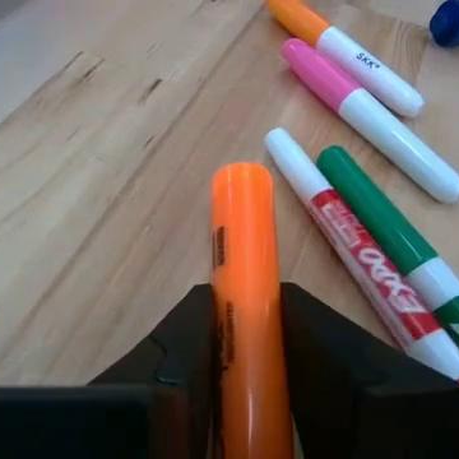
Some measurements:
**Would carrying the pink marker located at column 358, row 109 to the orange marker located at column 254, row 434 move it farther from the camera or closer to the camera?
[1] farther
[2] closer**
2

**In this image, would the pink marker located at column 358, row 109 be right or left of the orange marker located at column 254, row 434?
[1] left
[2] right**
2

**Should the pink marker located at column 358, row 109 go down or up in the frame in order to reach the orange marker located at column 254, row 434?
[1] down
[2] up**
1

